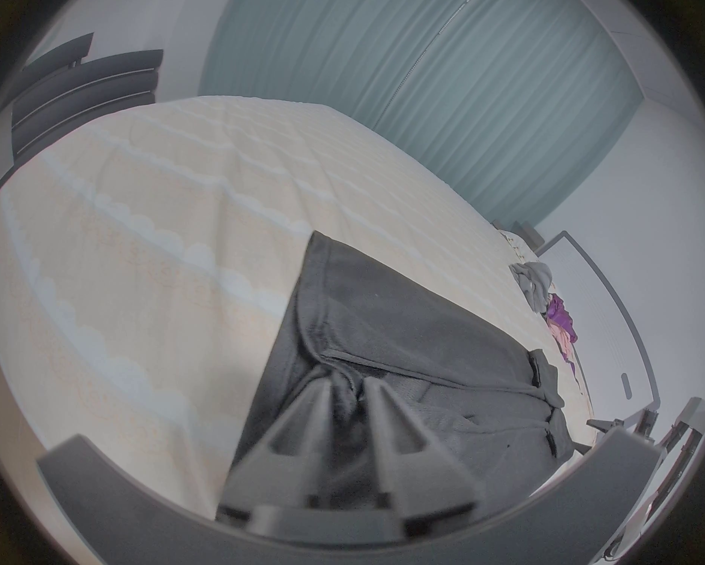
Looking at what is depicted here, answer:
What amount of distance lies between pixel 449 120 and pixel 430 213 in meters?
1.295

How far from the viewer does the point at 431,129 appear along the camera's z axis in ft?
3.696

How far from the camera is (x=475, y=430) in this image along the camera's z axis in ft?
0.420

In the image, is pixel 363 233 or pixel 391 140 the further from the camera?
pixel 391 140

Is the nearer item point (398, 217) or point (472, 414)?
point (472, 414)

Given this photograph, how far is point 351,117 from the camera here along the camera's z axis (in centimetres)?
115.7

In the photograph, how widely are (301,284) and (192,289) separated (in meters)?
0.067

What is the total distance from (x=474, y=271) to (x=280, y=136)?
0.433m

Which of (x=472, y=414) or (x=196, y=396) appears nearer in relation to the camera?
(x=196, y=396)

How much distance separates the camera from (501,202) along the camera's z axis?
54.66 inches

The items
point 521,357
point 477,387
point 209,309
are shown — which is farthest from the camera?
point 521,357

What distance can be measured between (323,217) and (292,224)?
0.040m

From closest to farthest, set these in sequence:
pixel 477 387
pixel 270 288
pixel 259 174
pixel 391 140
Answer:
pixel 270 288 < pixel 477 387 < pixel 259 174 < pixel 391 140

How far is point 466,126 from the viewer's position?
3.434 ft

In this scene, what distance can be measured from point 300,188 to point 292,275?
0.123 m

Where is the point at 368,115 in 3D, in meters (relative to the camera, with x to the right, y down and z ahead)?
(0.122, -1.196, 1.132)

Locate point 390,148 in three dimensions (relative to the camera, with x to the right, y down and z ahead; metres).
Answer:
(0.182, -0.629, 0.796)

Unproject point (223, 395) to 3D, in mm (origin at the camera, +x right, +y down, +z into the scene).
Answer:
(-62, 54, 74)

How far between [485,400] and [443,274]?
0.547ft

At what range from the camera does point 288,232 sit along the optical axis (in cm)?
15.5

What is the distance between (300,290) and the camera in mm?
124

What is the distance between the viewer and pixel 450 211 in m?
0.555

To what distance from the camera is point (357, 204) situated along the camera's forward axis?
0.246 metres
